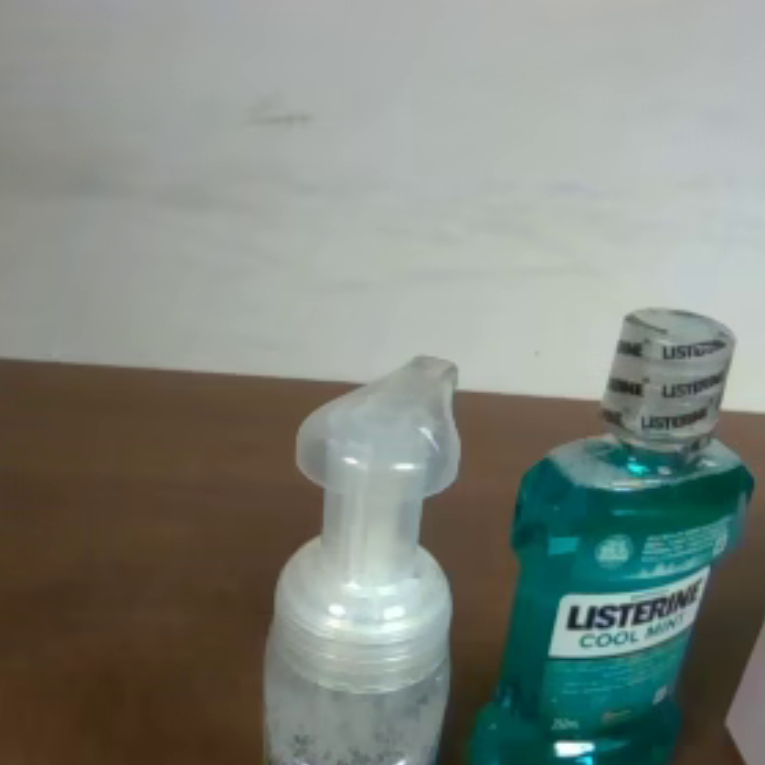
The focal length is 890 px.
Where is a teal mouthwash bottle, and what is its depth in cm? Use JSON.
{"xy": [634, 494], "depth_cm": 24.7}
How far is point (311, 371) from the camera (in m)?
0.621
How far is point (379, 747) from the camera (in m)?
0.202
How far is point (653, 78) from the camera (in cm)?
53.6
